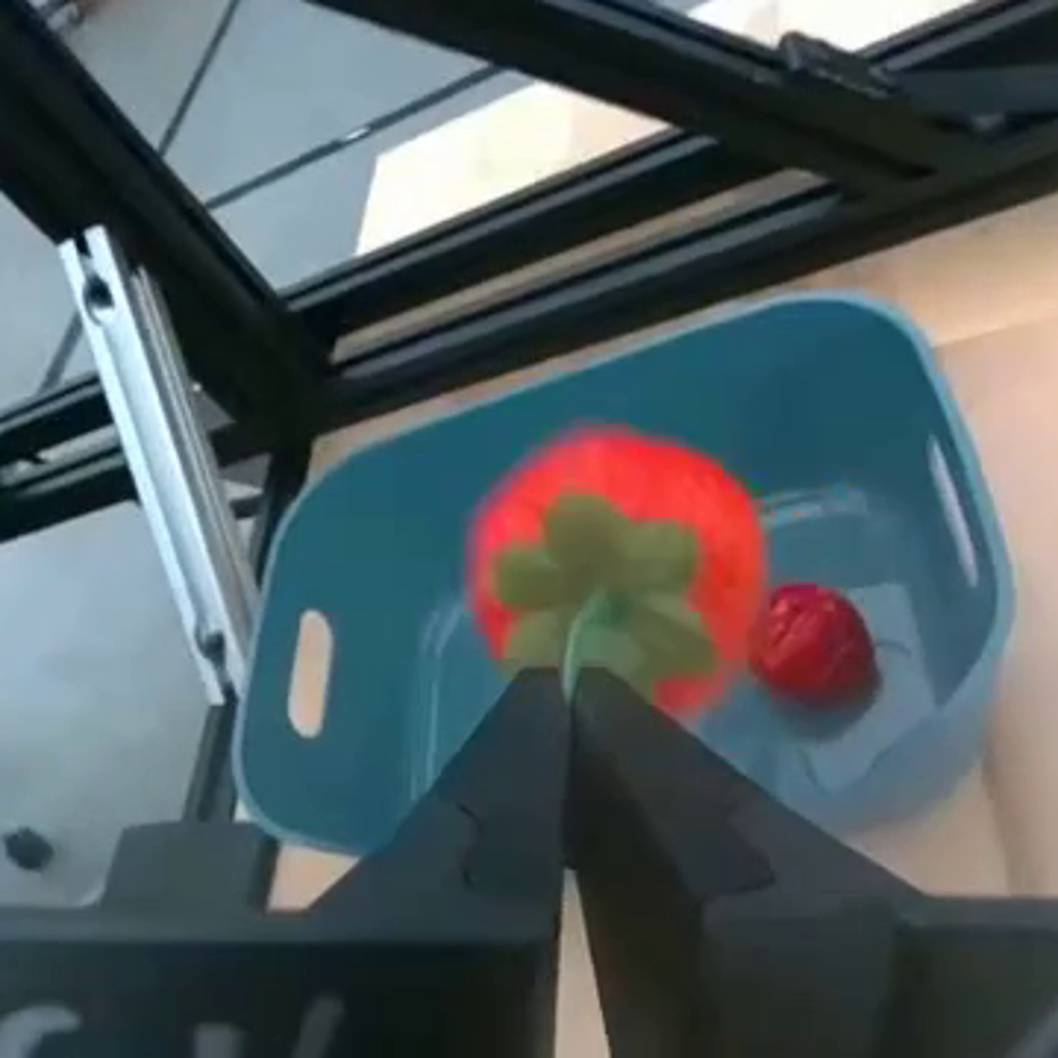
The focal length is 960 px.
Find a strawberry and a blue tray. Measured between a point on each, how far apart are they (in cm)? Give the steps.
Strawberry: at (812, 642), depth ≈ 20.5 cm
Blue tray: at (792, 386), depth ≈ 22.0 cm
Gap in the image plane ≈ 5.7 cm
Depth gap = 22.0 - 20.5 = 1.5 cm
Distance = √(gap in the image plane² + depth gap²) = √(5.7² + 1.5²) = 5.9 cm
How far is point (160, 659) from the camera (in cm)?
168.0
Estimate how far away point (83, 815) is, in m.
1.549
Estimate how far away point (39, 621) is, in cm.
194.4
